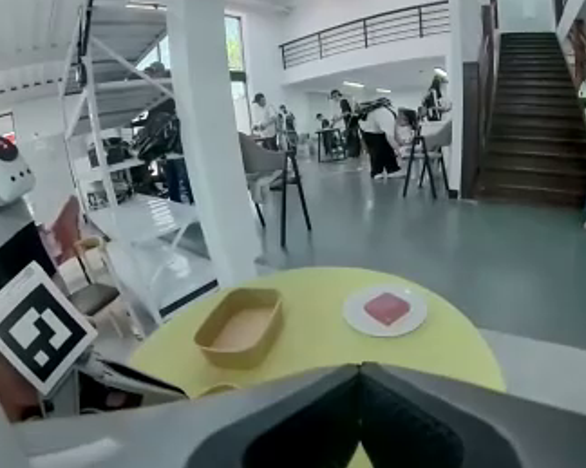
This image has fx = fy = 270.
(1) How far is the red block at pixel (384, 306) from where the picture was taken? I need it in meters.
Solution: 0.460 meters
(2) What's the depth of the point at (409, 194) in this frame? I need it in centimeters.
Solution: 267.8 centimeters
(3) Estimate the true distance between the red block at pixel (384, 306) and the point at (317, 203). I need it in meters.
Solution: 2.427 meters
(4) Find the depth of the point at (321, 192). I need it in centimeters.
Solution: 329.2 centimeters
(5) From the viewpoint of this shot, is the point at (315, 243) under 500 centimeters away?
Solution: yes
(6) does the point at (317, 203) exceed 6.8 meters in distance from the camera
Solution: no
